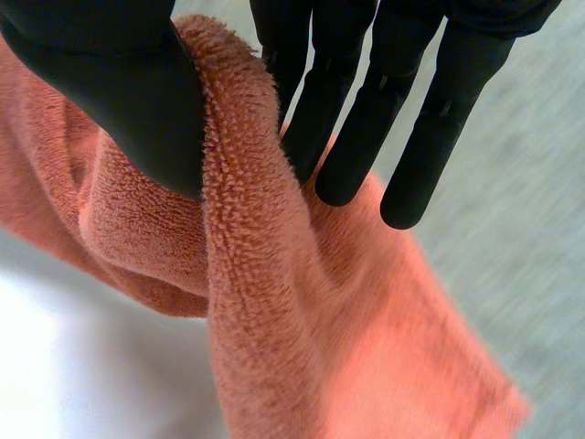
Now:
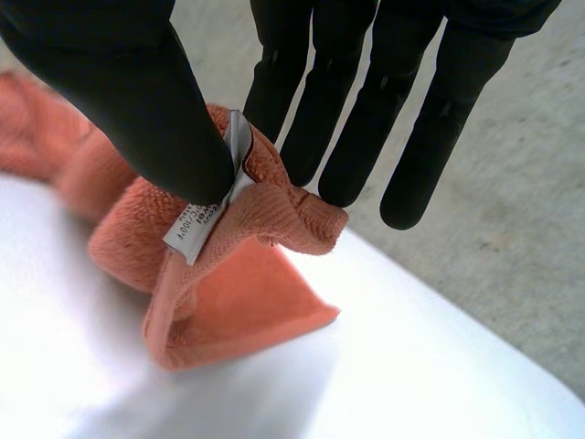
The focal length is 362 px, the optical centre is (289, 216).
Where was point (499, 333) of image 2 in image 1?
out of view
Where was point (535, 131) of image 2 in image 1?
[569, 273]
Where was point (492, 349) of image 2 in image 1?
out of view
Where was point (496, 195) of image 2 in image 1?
[532, 337]
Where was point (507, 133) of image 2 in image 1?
[540, 272]
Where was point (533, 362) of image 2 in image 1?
out of view
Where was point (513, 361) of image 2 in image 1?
out of view
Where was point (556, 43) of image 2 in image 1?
[583, 189]
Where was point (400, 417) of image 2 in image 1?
out of view
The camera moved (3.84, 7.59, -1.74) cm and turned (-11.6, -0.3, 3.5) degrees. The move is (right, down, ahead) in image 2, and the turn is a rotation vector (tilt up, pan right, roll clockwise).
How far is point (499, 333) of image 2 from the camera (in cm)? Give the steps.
Same point in image 1: out of view, so can't triangulate
Depth ≈ 55.4 cm
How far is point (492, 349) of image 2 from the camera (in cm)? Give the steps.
Same point in image 1: out of view, so can't triangulate
Depth ≈ 49.5 cm
